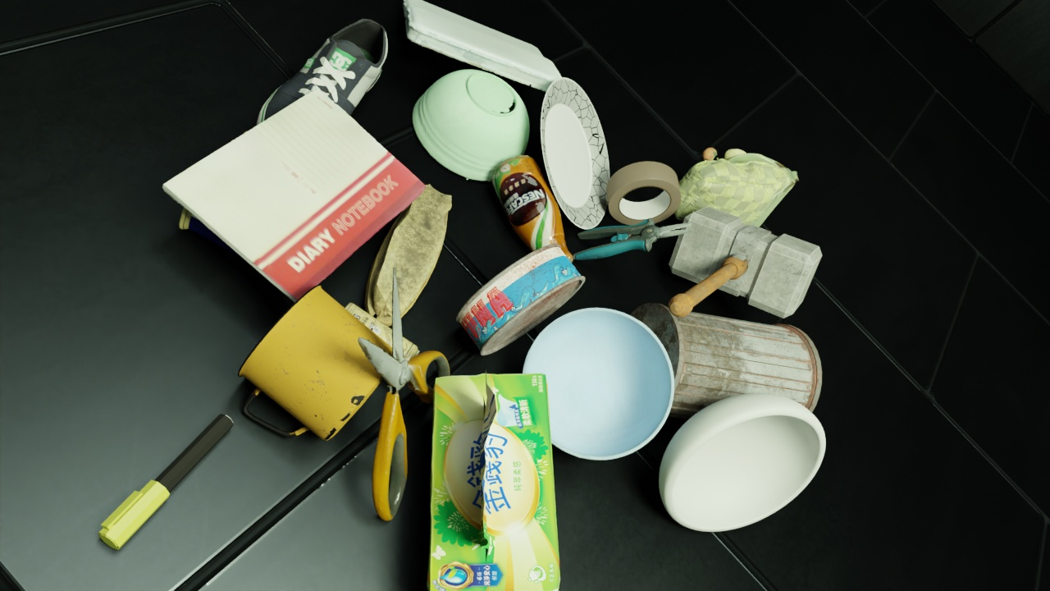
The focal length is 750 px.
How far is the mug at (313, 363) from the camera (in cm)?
63.9
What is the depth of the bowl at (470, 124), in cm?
91.9
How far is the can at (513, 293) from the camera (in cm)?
76.0
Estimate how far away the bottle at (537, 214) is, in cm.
88.2
